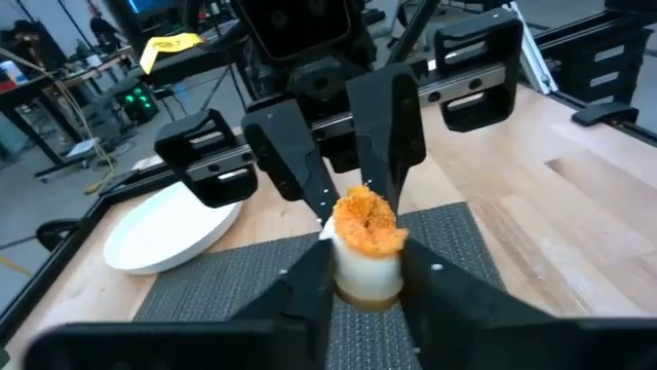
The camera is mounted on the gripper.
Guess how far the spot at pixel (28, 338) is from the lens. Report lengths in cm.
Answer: 37.3 cm
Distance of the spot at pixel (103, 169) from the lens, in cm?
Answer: 351.6 cm
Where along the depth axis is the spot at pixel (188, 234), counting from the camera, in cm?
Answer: 43.0 cm
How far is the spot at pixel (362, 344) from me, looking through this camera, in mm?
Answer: 250 mm
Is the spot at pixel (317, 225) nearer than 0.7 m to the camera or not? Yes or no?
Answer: yes
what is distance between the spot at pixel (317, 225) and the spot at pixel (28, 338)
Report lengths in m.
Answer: 0.351 m
